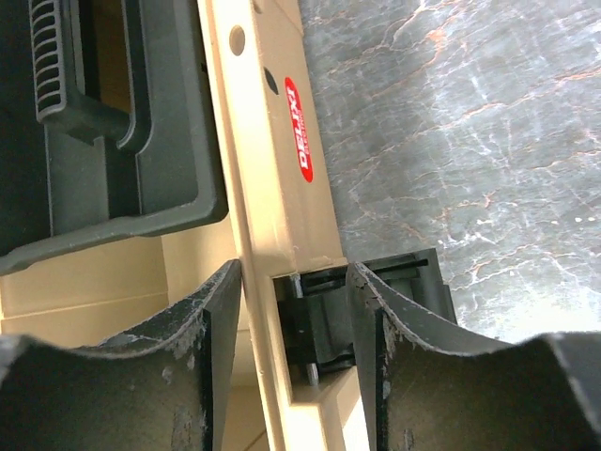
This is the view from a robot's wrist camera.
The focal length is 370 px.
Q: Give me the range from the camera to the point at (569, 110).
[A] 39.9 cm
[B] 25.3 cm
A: B
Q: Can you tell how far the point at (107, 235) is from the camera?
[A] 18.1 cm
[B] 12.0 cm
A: A
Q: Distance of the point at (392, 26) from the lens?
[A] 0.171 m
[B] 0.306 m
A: B
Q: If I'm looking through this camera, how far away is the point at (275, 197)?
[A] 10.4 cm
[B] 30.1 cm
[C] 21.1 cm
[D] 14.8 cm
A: D
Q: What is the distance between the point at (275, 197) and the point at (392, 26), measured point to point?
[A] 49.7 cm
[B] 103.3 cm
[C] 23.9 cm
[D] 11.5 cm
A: C
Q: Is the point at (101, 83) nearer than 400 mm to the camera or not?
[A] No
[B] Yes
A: B
